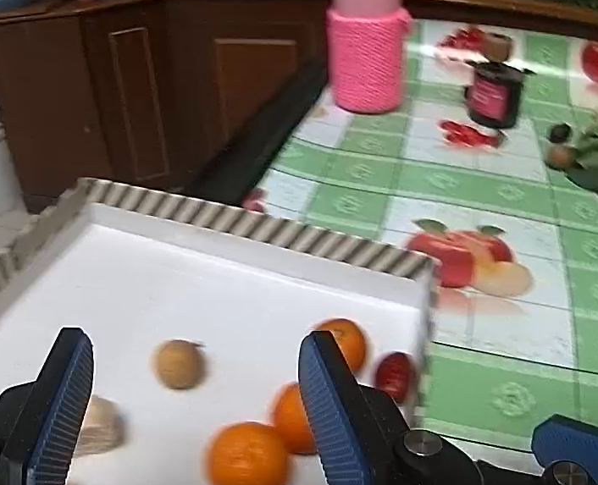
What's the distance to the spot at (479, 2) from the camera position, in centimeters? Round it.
Its depth is about 114 cm.
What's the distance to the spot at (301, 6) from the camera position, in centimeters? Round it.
Its depth is about 126 cm.
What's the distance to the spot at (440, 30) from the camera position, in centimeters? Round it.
Its depth is about 62 cm.
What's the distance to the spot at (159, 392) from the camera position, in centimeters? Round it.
Its depth is about 24 cm.
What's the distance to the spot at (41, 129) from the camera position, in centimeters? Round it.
Its depth is about 147 cm.
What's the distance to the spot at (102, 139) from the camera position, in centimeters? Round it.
Its depth is about 145 cm.
